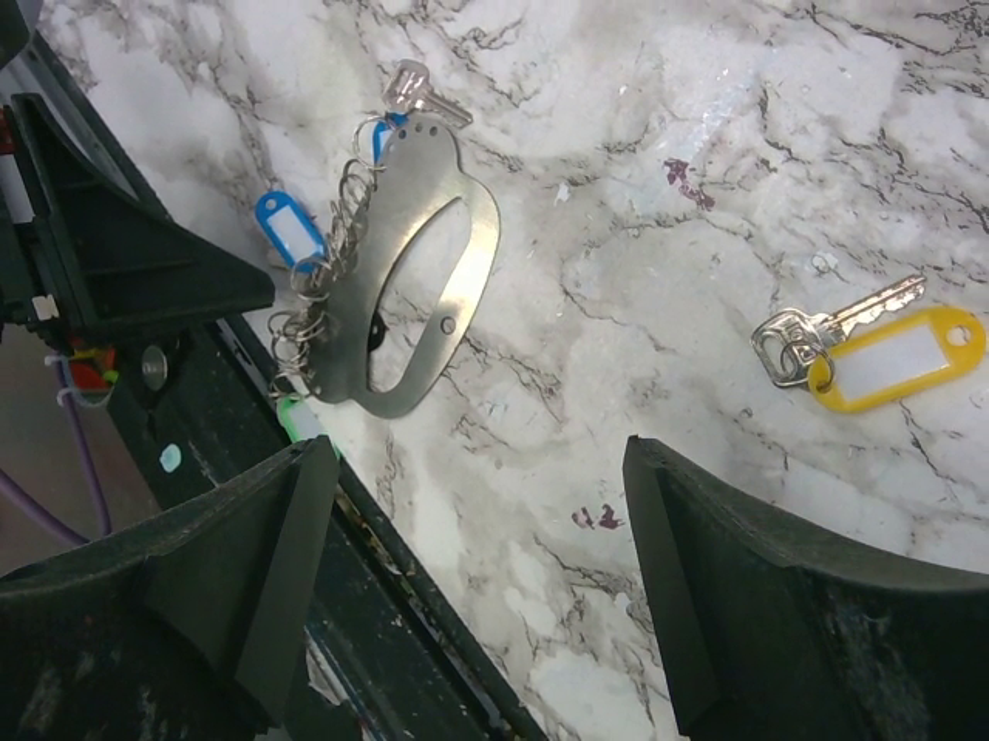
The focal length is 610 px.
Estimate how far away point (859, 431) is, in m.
0.195
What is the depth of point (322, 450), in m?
0.141
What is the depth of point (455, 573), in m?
0.285
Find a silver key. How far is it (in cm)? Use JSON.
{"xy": [410, 93], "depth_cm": 28.6}
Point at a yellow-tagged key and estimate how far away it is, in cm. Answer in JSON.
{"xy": [929, 348], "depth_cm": 18.2}
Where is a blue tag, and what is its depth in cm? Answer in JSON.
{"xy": [283, 219], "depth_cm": 31.6}
